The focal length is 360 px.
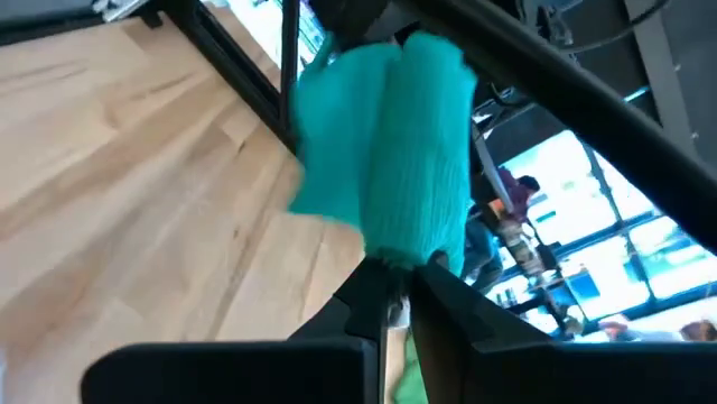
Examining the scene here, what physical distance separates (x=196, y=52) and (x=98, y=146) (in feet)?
0.79

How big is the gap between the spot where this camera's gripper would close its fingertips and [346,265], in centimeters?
45.8

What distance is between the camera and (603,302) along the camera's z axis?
12.851 feet

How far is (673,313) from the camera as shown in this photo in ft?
12.13

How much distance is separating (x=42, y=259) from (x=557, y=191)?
3.96 metres

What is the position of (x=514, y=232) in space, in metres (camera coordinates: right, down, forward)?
(0.947, 0.189, 2.289)

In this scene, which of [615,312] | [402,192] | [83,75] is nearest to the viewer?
[402,192]

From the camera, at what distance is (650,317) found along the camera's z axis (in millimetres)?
3775

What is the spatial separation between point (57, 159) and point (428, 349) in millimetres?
326

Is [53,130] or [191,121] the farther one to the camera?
[191,121]

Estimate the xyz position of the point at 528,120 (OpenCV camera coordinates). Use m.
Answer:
(1.513, -0.761, 3.350)

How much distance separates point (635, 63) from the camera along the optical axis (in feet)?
9.67

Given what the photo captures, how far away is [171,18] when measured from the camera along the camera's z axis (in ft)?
1.57

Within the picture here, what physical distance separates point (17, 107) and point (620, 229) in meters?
4.40

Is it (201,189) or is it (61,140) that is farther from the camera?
(201,189)

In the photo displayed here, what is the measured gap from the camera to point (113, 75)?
359mm

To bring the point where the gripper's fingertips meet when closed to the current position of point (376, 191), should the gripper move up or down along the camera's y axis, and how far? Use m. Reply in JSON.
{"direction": "up", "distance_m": 0.022}

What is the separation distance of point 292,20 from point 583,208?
388.7 cm

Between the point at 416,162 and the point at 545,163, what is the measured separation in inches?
149.13

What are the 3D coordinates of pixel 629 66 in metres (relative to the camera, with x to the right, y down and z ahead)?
(2.176, -1.120, 2.960)

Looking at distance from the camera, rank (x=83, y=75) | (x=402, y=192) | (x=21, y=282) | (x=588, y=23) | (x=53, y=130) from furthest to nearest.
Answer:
1. (x=588, y=23)
2. (x=83, y=75)
3. (x=53, y=130)
4. (x=21, y=282)
5. (x=402, y=192)

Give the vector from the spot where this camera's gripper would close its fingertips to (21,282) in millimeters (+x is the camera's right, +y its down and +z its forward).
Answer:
(-226, 31, 116)

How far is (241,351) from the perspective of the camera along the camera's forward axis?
1.39 inches

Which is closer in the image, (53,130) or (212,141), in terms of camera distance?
(53,130)

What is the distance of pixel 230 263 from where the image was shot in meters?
0.37

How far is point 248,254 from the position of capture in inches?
15.67

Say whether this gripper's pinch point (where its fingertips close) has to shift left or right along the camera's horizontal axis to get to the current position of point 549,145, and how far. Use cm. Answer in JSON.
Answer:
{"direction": "right", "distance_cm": 172.1}
